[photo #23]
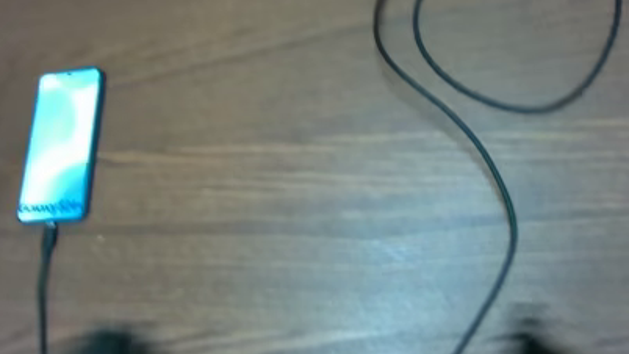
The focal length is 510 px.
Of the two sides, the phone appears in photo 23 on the left.
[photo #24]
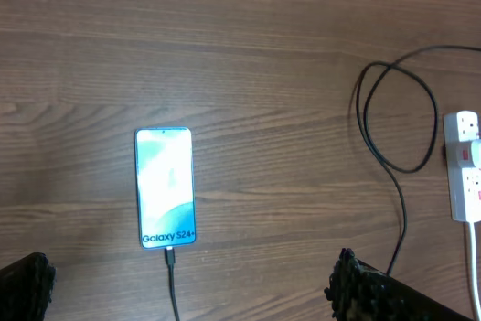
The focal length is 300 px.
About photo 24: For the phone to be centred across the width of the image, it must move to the right.
